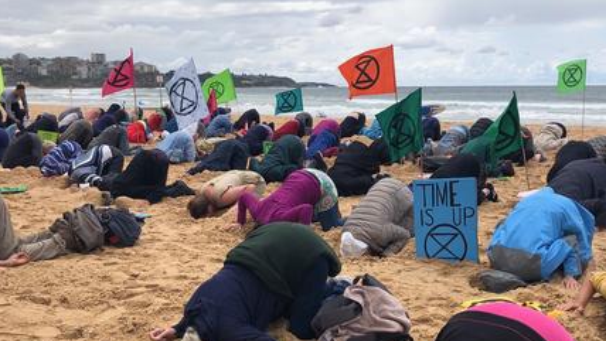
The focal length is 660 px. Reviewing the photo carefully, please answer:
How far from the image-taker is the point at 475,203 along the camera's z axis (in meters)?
5.48

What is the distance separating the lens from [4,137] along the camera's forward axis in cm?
1255

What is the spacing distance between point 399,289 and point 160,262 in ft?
7.14

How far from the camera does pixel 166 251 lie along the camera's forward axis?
6245mm

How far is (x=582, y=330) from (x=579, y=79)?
38.8ft

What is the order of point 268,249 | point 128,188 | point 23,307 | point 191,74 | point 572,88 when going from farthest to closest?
point 572,88 > point 191,74 > point 128,188 > point 23,307 > point 268,249

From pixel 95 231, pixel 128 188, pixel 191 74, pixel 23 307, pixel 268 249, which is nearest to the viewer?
pixel 268 249

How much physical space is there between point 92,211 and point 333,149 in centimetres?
696

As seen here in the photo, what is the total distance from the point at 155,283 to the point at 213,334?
1541mm

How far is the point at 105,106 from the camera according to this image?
4240 centimetres

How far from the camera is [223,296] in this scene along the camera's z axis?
150 inches

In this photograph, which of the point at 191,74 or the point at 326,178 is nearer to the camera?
the point at 326,178

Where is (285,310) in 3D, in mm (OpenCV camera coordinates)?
(-111, 890, 4163)

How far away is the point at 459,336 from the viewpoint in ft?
7.00

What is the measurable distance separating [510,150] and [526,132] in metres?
4.77

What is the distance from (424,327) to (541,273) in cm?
131

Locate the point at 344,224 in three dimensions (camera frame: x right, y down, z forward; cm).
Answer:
(40, 52, 630)

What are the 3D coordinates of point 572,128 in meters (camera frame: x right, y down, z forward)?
(8.97, -1.42, 21.42)

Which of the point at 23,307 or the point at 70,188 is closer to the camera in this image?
the point at 23,307

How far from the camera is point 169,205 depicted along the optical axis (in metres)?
8.62

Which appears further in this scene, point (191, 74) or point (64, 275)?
point (191, 74)

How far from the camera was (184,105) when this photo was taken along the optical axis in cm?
1204

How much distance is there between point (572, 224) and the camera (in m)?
5.11
